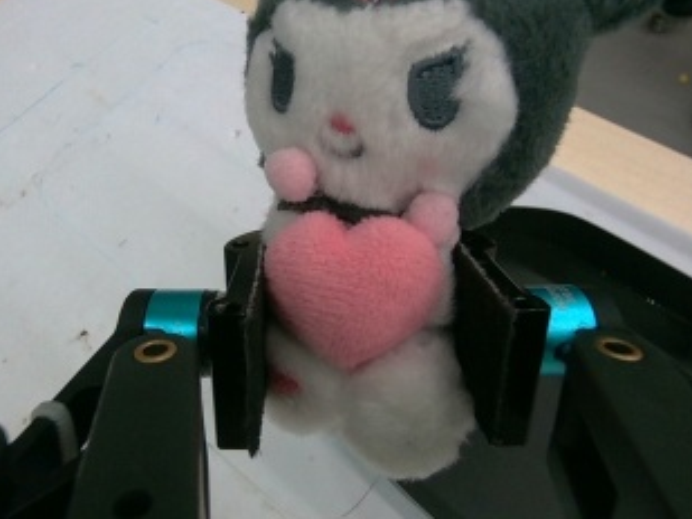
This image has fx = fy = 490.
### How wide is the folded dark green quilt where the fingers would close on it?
I don't see a folded dark green quilt.

